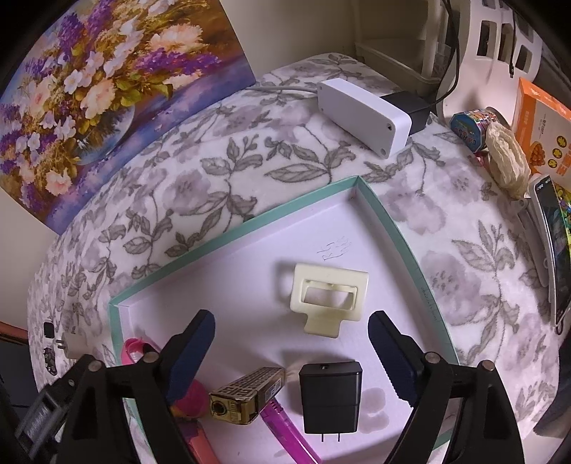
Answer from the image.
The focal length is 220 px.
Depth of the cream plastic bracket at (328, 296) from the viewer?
16.7 centimetres.
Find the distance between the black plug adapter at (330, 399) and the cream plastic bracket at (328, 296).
7.9 centimetres.
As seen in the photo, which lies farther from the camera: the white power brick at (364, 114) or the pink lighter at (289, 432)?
The white power brick.
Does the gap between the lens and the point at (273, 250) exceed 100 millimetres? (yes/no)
Yes.
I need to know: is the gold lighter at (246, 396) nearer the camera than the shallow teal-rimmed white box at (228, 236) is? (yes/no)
Yes.
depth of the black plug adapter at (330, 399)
11.8 centimetres.
